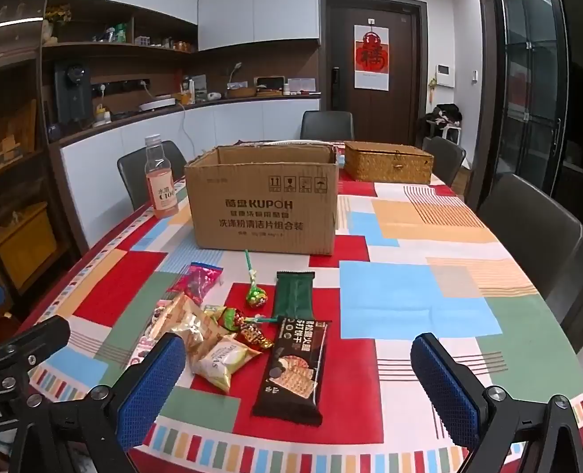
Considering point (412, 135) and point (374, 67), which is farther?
point (412, 135)

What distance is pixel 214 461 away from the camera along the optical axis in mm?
168

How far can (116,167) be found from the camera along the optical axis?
1107 millimetres

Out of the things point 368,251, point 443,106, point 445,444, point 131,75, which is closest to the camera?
point 445,444

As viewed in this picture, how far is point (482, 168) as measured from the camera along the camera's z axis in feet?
5.640

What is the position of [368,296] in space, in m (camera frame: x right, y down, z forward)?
(0.104, 0.080, 0.354)

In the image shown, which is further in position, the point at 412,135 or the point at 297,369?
the point at 412,135

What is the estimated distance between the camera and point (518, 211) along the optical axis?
0.532m

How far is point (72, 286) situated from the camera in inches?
14.54

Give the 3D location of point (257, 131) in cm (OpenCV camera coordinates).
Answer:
(-29.2, -88.8, 219.4)

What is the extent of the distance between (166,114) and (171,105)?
0.140 meters

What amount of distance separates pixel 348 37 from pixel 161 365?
2839 millimetres

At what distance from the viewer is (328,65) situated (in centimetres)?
219.5

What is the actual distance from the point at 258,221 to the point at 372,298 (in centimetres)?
20.4

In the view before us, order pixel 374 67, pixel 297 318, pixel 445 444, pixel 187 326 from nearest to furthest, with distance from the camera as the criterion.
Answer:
pixel 445 444
pixel 187 326
pixel 297 318
pixel 374 67

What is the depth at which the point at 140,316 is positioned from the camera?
1.068ft

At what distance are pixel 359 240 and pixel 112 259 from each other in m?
0.469

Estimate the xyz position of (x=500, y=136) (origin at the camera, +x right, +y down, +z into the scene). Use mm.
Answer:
(1507, -759, 1468)

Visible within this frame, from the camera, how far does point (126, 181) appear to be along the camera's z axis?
2.967ft

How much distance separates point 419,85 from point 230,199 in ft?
8.274

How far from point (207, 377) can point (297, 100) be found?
2.189 m

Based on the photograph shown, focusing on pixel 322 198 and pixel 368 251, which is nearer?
pixel 322 198

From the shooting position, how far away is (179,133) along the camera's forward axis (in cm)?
164.6
